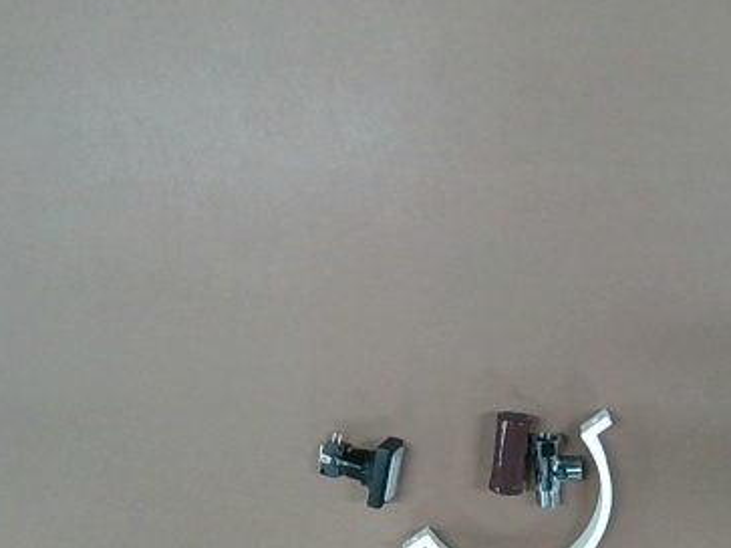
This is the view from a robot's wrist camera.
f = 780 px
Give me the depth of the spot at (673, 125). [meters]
0.574 meters.

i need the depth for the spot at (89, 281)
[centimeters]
Close to 66.5 centimeters.

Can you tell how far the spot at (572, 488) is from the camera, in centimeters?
61.0 centimeters or so.

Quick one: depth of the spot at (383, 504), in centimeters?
Close to 63.9 centimeters.

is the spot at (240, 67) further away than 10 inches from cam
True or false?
true

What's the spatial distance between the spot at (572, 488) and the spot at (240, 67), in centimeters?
Best guess: 42.3 centimeters.

